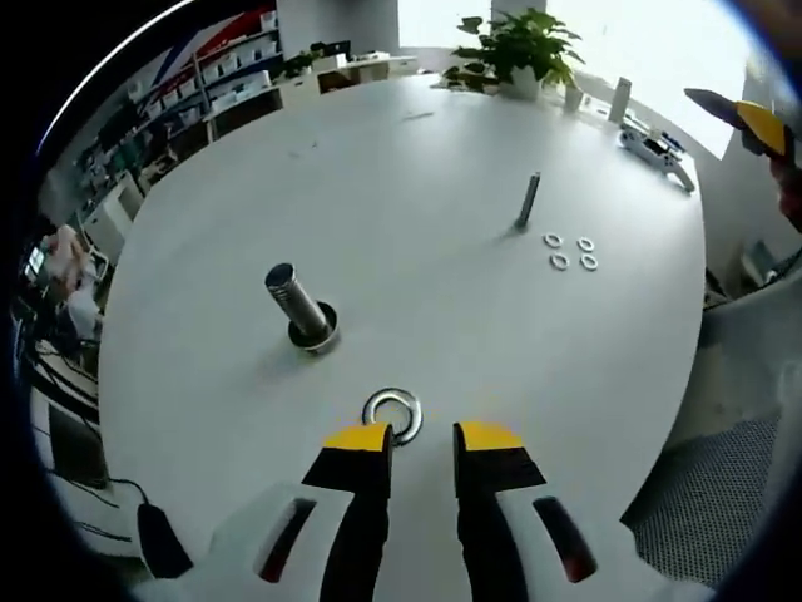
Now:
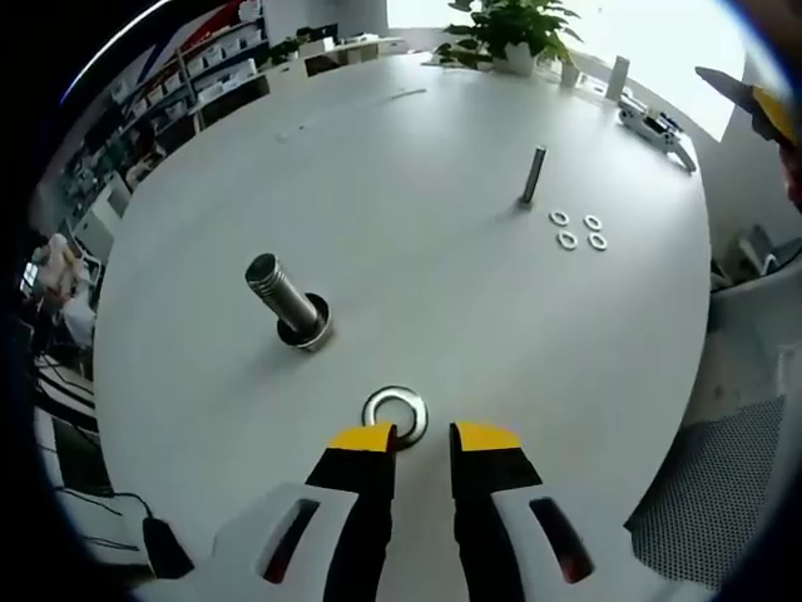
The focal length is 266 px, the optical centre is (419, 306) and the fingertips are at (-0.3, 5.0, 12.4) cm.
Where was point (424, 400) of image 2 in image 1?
[420, 402]
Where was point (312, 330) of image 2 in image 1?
[321, 334]
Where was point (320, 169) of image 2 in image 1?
[331, 187]
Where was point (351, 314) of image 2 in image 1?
[356, 322]
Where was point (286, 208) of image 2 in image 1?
[299, 221]
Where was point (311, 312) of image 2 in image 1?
[320, 318]
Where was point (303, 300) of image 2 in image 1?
[315, 307]
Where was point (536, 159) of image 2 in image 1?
[532, 185]
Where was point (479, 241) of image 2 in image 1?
[476, 260]
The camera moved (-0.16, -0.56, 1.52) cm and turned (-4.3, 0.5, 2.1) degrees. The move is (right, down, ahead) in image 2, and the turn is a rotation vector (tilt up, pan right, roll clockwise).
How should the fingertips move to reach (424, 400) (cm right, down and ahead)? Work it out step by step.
In image 1: (420, 402)
Lens distortion: small
Corrected for the turn = (420, 402) rotated by (4.3, -0.5, -2.1) degrees = (421, 380)
Parallax in y = 380 - 400 = -20 px
Pixels from centre = 380 - 306 = 74 px
Depth = (focal length * move down - pixels from centre * move ahead) / parallax = (266 * (-0.56) - 74 * 1.52) / (-20) = (-148.96 - 112.48) / (-20) = -261.44 / (-20) = 13.1 cm
Right of the camera ~ 0.3 cm
Down from the camera ~ 4.8 cm
From the fingertips = (right, down, depth) - fingertips = (0.3, 4.8, 13.1) - (-0.3, 5.0, 12.4) = (0.6, -0.2, 0.7) cm
Would the fingertips close on that exact spot? maybe
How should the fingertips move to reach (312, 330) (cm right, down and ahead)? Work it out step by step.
In image 1: (321, 334)
Lens distortion: small
Corrected for the turn = (321, 334) rotated by (4.3, -0.5, -2.1) degrees = (320, 318)
Parallax in y = 318 - 330 = -12 px
Pixels from centre = 318 - 306 = 12 px
Depth = (focal length * move down - pixels from centre * move ahead) / parallax = (266 * (-0.56) - 12 * 1.52) / (-12) = (-148.96 - 18.24) / (-12) = -167.2 / (-12) = 13.9 cm
Right of the camera ~ -6.0 cm
Down from the camera ~ 1.3 cm
From the fingertips = (right, down, depth) - fingertips = (-6.0, 1.3, 13.9) - (-0.3, 5.0, 12.4) = (-5.7, -3.7, 1.5) cm
Would the fingertips close on that exact spot? no
